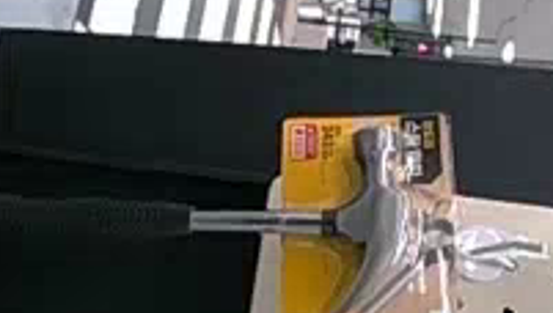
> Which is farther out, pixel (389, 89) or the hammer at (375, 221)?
pixel (389, 89)
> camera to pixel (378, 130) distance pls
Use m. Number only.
0.295
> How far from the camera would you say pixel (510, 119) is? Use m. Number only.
0.397
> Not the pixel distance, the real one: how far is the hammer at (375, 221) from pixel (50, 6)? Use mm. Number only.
1764
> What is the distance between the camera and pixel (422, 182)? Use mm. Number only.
298
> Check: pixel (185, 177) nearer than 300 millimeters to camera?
Nope
